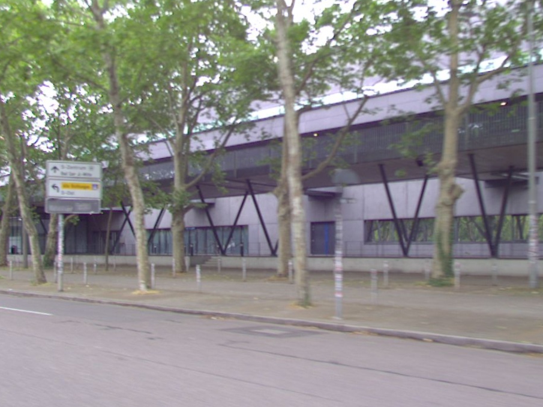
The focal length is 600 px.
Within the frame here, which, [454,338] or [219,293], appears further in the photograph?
[219,293]

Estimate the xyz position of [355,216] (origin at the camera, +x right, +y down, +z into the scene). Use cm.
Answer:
(636, 97, 4504)

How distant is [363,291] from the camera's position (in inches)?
770

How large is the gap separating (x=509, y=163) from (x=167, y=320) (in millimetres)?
21937

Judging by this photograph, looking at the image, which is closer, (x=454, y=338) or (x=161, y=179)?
(x=454, y=338)

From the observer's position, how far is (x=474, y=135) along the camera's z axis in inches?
1016

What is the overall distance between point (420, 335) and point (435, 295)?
7.23 meters

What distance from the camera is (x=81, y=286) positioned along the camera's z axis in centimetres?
2629

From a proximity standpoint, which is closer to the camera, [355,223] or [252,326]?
[252,326]

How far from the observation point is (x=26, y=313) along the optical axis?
15.0m

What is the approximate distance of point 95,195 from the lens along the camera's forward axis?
22.6 meters

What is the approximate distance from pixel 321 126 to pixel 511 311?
32318mm

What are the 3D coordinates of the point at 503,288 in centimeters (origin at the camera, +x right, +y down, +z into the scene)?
(777, 275, 1958)

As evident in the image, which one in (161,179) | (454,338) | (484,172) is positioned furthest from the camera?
(161,179)

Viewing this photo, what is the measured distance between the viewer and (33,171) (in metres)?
48.6

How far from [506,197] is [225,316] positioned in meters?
20.6

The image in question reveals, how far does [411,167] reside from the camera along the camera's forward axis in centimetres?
3141

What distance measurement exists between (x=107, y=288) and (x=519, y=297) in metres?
15.8

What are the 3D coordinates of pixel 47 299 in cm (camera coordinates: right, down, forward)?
(-767, 322, 2069)

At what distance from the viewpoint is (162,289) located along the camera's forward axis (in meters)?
22.6

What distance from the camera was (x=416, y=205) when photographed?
136ft

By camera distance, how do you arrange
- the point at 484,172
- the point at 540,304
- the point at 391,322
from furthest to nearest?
1. the point at 484,172
2. the point at 540,304
3. the point at 391,322

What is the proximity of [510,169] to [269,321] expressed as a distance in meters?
21.8
